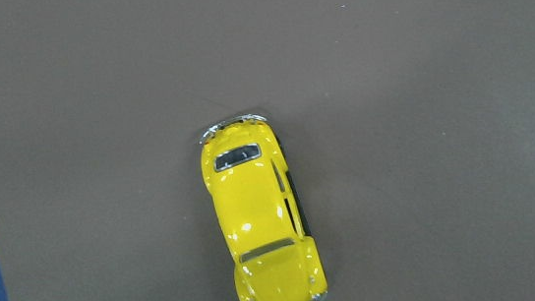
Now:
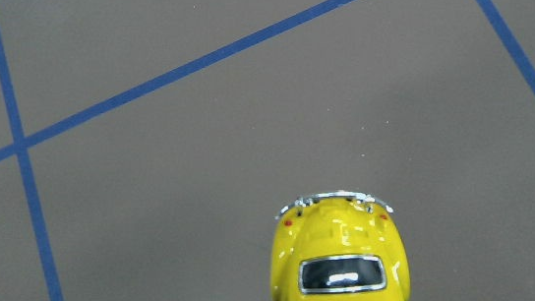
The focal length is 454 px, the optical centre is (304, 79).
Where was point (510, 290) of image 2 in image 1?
[493, 152]
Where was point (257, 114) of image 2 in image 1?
out of view
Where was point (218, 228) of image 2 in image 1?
[166, 84]
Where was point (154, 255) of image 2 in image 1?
[88, 113]
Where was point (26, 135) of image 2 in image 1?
out of view
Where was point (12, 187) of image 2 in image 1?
out of view
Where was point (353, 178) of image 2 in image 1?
[326, 32]
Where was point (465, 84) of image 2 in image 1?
out of view
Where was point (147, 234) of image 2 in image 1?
[79, 90]
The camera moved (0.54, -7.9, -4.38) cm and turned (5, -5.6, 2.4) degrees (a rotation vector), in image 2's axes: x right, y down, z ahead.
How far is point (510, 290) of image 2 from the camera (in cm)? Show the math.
Match in image 1: (493, 152)
Lens distortion: small
Without the rotation = (493, 152) rotated by (-5, 5.6, -2.4) degrees = (555, 188)
Parallax in y = 188 - 290 = -102 px
Pixels from centre = 188 - 79 = 109 px
Depth = (focal length * move down - pixels from centre * move ahead) / parallax = (454 * (-7.9) - 109 * (-4.38)) / (-102) = (-3586.6 - (-477.42)) / (-102) = -3109.18 / (-102) = 30.5 cm
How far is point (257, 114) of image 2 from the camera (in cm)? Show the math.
Match in image 1: out of view, so can't triangulate
Estimated depth ~ 35.8 cm
